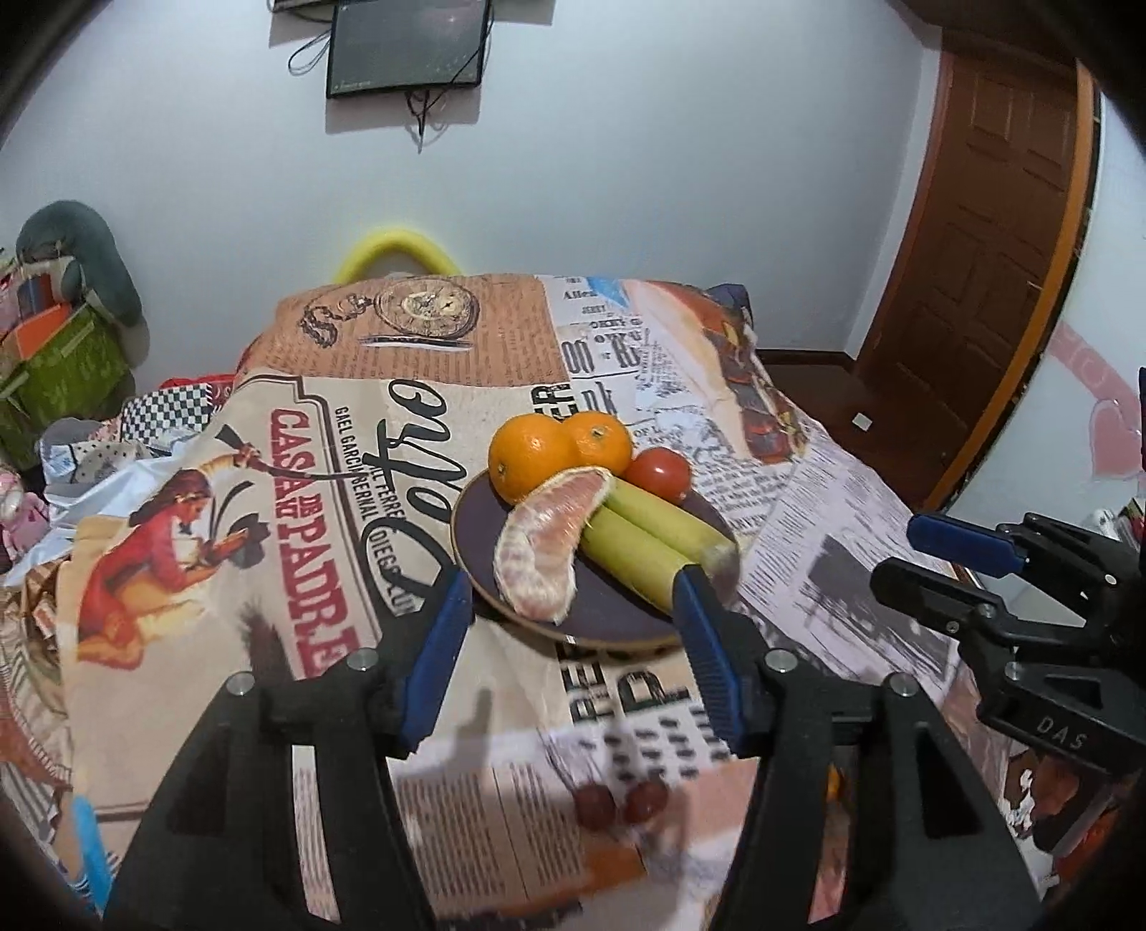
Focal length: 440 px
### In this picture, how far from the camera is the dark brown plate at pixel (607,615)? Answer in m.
Depth: 0.240 metres.

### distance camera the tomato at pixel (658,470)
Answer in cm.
Roughly 31.6 centimetres.

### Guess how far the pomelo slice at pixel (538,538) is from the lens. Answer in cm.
Estimated at 23.8 centimetres.

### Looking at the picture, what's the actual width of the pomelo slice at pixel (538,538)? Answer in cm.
I'd estimate 4.1 centimetres.

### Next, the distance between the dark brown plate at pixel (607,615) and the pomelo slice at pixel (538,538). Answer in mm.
I get 60 millimetres.

